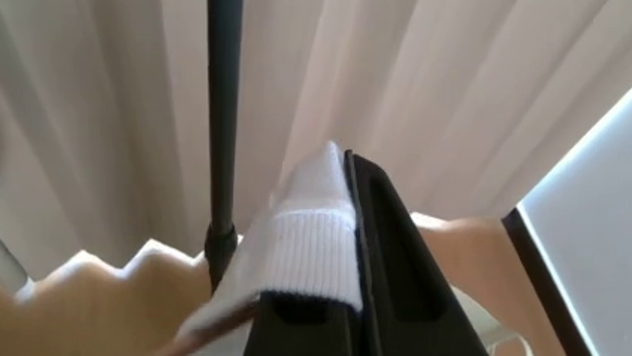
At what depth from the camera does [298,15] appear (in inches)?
30.62

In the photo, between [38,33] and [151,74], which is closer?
[38,33]

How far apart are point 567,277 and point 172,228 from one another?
1069 millimetres

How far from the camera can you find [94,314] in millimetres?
1178

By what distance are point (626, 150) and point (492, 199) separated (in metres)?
0.38

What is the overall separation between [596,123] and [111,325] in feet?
4.25

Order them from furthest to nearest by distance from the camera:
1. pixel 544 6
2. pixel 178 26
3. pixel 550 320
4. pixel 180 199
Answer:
pixel 550 320
pixel 180 199
pixel 544 6
pixel 178 26

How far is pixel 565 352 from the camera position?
1351 millimetres

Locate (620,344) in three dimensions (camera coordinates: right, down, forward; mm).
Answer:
(750, 411, 1188)

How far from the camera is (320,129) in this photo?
3.332 ft

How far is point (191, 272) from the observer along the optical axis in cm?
129.5

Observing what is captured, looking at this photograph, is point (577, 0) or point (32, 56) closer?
point (32, 56)

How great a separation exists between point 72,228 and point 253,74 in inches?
22.88

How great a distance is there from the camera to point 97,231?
1.08 metres

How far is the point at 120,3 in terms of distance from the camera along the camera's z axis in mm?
706

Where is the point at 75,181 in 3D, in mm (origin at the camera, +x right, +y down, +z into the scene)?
(-465, 7, 916)

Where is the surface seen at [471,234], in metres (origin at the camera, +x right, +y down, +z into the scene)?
(0.485, 0.177, 1.524)

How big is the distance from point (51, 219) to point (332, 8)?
74.0 cm

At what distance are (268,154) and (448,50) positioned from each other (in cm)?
42.1

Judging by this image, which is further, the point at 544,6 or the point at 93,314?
the point at 93,314

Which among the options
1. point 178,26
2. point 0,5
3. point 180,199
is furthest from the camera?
point 180,199

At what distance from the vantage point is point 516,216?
1510 mm

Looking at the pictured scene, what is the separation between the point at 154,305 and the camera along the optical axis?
4.013ft
